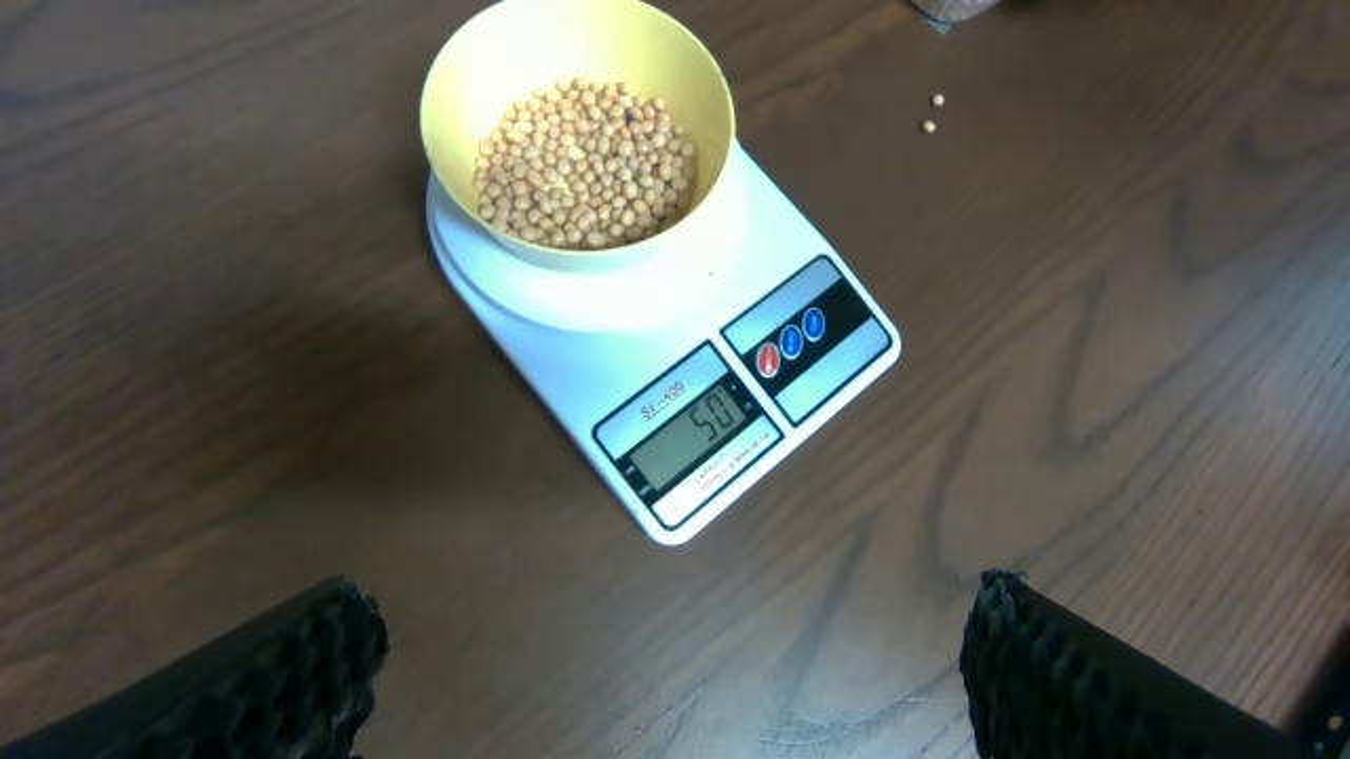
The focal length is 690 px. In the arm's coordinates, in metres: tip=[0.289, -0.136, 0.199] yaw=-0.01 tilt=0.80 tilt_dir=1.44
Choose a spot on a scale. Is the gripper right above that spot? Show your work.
Scale: pixel (690, 355)
Where the gripper would land: (621, 620)
Offset right in the picture: about 0.025 m
Offset up in the picture: about 0.110 m
Picture right, in the arm's axes = (cos(yaw), sin(yaw)) = (cos(-0.01), sin(-0.01)) = (1.000, -0.010)
Picture up, in the arm's axes = (-sin(yaw), cos(yaw)) = (0.010, 1.000)
Move = offset right * picture right + offset up * picture up = 0.025 * (1.000, -0.010) + 0.110 * (0.010, 1.000) = (0.026, 0.110) m
New position = tip + move = (0.289, -0.136) + (0.026, 0.110) = (0.315, -0.026) m
Distance to move = sqrt(0.026^2 + 0.110^2) = 0.113 m
Lined up (within 0.02 m)? 0.113 >= 0.02, so no
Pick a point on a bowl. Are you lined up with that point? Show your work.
Bowl: pixel (532, 43)
Where the gripper would land: (621, 620)
Offset right in the picture: about -0.048 m
Offset up in the picture: about 0.225 m
Picture right, in the arm's axes = (cos(yaw), sin(yaw)) = (cos(-0.01), sin(-0.01)) = (1.000, -0.010)
Picture up, in the arm's axes = (-sin(yaw), cos(yaw)) = (0.010, 1.000)
Move = offset right * picture right + offset up * picture up = -0.048 * (1.000, -0.010) + 0.225 * (0.010, 1.000) = (-0.046, 0.225) m
New position = tip + move = (0.289, -0.136) + (-0.046, 0.225) = (0.243, 0.089) m
Distance to move = sqrt((-0.046)^2 + 0.225^2) = 0.230 m
Lined up (within 0.02 m)? 0.230 >= 0.02, so no
